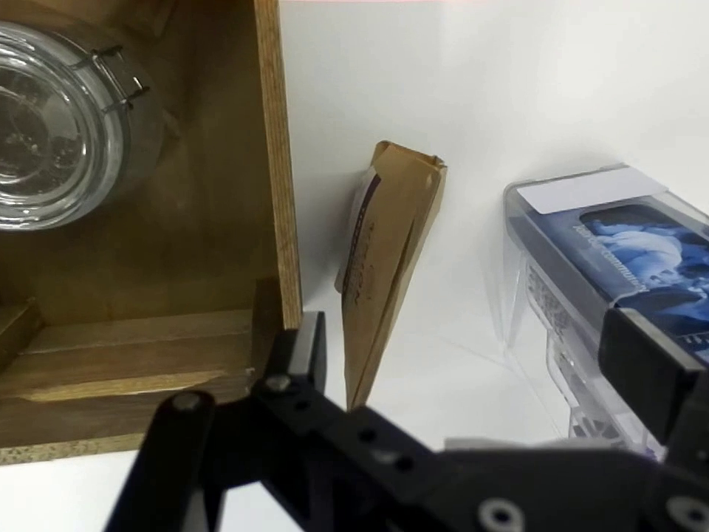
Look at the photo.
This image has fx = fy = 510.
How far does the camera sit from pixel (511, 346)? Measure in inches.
17.7

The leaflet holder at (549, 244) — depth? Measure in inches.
13.3

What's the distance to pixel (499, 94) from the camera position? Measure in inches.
14.4

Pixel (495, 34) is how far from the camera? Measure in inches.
13.8

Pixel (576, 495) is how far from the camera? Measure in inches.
3.1

